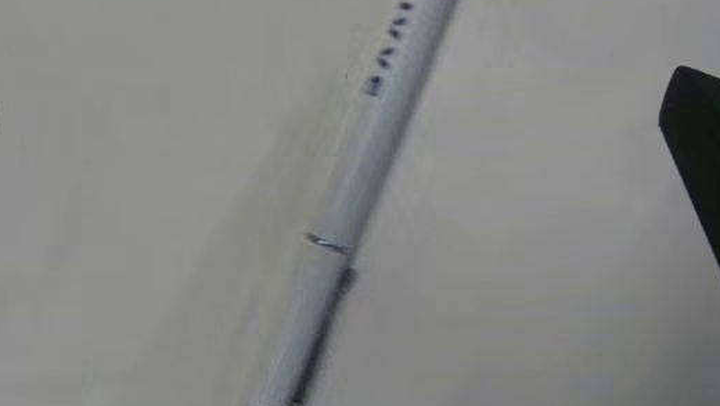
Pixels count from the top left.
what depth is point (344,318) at 189 millimeters
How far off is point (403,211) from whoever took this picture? 187 millimeters
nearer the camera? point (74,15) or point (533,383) point (533,383)
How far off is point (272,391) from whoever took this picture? 191 millimeters
